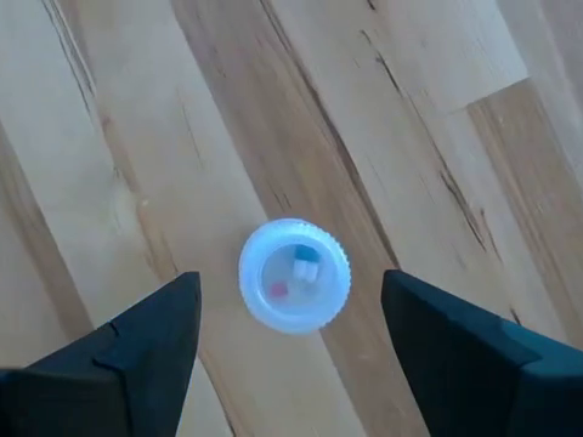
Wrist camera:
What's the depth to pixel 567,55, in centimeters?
18.5
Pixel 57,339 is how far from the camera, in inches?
6.5
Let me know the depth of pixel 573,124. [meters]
0.186
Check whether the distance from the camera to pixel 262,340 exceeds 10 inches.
nope
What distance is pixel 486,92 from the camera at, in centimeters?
18.2
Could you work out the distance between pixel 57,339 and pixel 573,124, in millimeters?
250
